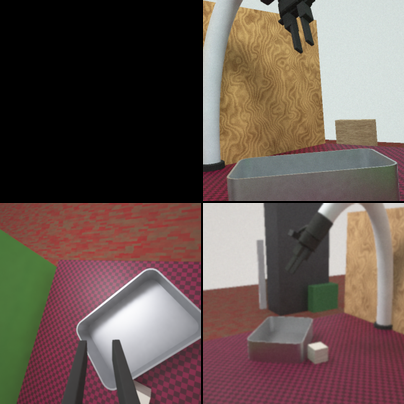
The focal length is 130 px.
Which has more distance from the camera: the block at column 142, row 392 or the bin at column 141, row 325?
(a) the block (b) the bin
b

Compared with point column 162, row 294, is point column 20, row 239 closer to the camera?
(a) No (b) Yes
a

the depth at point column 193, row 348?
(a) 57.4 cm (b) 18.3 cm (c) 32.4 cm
c

